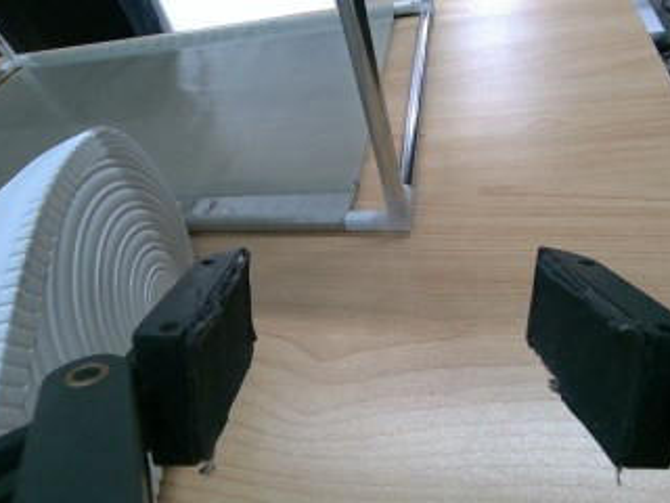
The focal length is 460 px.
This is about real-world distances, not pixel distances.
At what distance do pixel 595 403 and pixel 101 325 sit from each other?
15.0 centimetres

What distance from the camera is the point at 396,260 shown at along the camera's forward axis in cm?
23.6

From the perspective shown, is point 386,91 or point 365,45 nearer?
point 365,45

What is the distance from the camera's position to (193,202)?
29.6 cm

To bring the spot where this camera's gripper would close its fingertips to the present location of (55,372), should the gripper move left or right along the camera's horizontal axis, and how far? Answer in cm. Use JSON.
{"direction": "left", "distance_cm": 5.3}

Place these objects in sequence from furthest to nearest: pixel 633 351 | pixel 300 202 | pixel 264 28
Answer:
pixel 264 28 → pixel 300 202 → pixel 633 351

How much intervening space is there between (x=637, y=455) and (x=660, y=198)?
8.04 inches

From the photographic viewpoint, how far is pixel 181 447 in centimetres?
7.0

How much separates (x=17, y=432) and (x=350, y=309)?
169mm

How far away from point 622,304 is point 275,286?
18.9cm

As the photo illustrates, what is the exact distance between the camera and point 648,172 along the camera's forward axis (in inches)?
9.26

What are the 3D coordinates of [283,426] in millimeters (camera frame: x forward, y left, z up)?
(194, 22, -74)

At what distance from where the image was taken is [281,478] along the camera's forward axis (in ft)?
0.594

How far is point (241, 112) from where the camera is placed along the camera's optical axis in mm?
357

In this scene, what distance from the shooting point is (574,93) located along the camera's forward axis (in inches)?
11.33

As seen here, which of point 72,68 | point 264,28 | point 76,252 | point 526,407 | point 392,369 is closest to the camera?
point 76,252

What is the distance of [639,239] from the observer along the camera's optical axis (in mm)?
211

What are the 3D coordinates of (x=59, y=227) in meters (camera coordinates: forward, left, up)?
(0.152, 0.090, 0.008)

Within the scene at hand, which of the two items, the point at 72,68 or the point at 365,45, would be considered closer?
the point at 365,45

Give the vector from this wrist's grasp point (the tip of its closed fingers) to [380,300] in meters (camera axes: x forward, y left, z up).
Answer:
(0.111, -0.009, -0.018)

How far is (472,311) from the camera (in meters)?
0.208

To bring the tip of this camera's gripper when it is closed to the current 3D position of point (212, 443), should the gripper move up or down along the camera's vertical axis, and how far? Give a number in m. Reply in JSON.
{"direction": "down", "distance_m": 0.025}

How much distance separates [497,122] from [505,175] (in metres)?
0.049

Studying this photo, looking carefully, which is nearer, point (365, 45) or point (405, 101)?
point (365, 45)

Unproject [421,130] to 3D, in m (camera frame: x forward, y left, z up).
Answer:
(0.298, -0.058, 0.079)

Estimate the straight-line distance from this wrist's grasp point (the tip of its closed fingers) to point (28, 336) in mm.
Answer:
102

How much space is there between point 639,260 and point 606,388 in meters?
0.165
